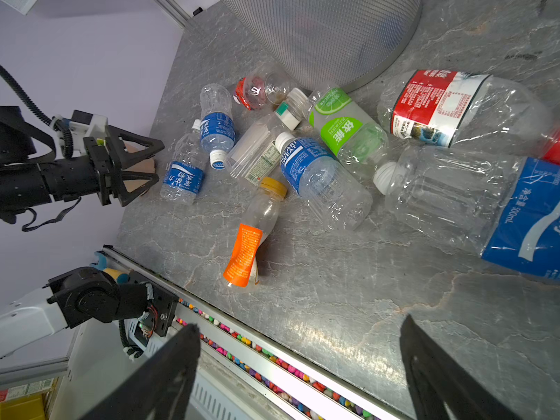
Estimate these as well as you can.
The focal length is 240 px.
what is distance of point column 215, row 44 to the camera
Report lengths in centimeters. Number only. 63.3
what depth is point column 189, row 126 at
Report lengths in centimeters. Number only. 61.2
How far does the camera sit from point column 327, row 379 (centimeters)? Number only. 27.8
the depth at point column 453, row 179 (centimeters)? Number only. 20.1
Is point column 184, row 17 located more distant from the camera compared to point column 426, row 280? yes
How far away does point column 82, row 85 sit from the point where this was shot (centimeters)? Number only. 66.3
